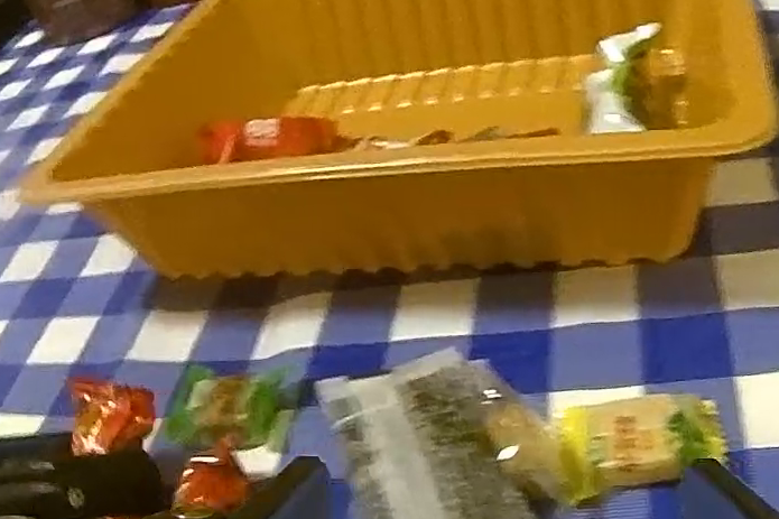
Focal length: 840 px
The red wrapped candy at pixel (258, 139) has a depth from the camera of 35 centimeters.
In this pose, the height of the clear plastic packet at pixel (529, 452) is 2 centimeters.
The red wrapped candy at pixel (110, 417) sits 23 centimeters from the camera.
